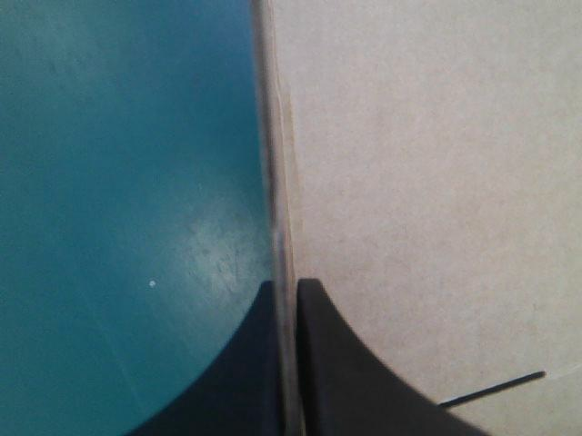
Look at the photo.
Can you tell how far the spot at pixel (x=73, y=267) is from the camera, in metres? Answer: The spot at pixel (x=73, y=267) lies at roughly 0.272 metres from the camera.
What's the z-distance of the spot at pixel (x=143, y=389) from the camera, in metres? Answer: The spot at pixel (x=143, y=389) sits 0.285 metres from the camera.
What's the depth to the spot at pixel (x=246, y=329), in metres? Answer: The depth of the spot at pixel (x=246, y=329) is 0.091 metres.
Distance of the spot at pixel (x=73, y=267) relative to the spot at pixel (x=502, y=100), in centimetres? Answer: Taking depth into account, the spot at pixel (x=502, y=100) and the spot at pixel (x=73, y=267) are 25.3 centimetres apart.
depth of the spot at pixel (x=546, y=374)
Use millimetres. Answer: In camera coordinates, the spot at pixel (x=546, y=374) has a depth of 242 millimetres.
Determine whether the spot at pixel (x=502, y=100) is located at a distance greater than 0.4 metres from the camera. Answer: no
